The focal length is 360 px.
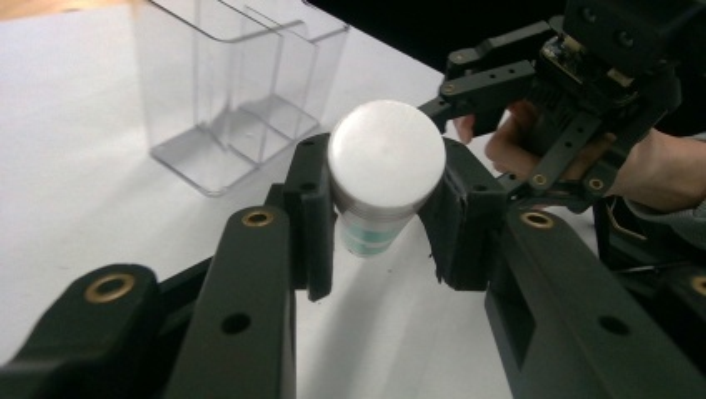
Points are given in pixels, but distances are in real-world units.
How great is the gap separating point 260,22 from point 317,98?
66 mm

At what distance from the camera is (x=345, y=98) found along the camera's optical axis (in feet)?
1.17

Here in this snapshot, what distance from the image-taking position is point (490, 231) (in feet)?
0.28

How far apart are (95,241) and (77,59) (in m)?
0.18

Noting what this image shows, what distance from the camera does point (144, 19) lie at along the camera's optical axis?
0.548 feet

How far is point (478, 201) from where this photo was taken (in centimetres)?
8.2

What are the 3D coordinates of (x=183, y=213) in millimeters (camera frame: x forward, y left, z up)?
(210, 98, -8)

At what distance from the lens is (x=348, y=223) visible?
0.376 ft

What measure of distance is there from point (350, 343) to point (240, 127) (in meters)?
0.13

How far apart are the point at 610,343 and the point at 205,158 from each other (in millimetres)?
207

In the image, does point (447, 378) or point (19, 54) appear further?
point (19, 54)

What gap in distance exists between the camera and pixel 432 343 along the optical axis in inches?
7.90

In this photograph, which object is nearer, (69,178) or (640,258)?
(69,178)

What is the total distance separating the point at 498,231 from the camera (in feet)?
0.28

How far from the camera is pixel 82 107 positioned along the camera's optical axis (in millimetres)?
242

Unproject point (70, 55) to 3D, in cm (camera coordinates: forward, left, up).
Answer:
(27.5, 21.7, 11.1)

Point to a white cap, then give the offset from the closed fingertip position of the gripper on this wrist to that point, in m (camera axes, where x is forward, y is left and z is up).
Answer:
(383,158), offset (-0.015, -0.003, 0.006)

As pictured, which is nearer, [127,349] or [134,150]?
[127,349]
